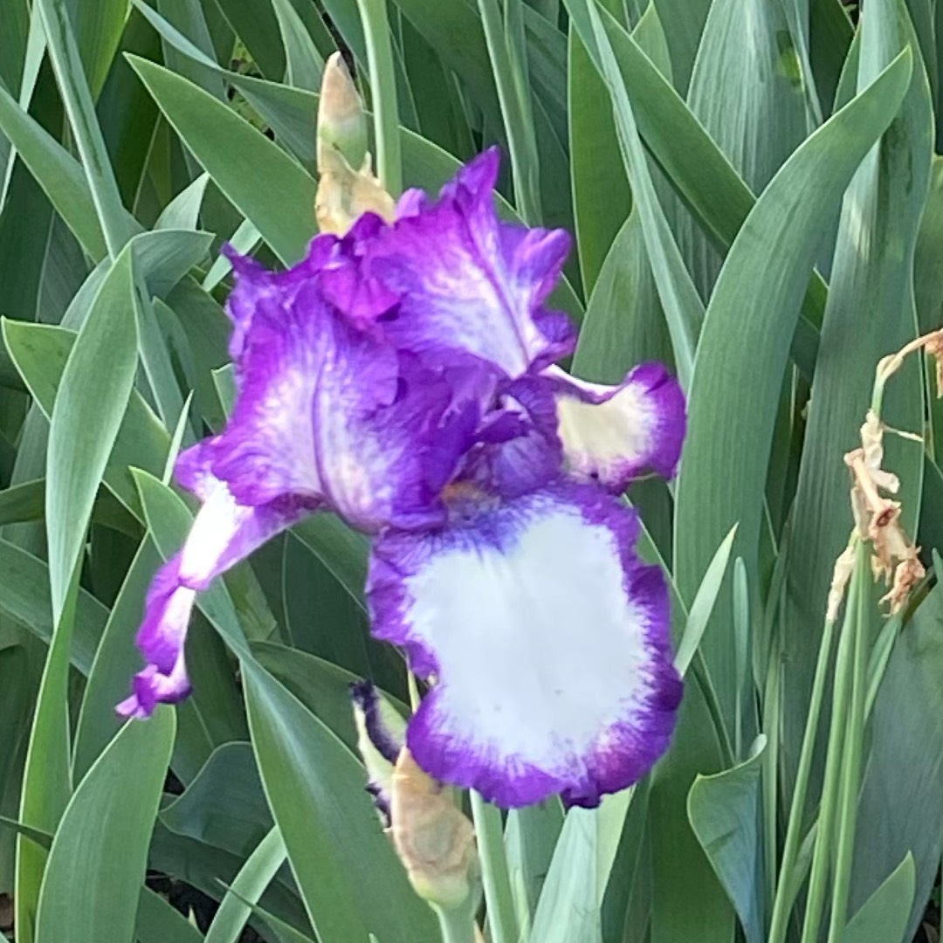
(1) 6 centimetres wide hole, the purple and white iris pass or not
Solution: no
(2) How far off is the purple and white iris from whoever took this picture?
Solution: about 42.6 centimetres
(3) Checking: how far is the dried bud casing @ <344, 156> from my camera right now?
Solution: about 47.1 centimetres
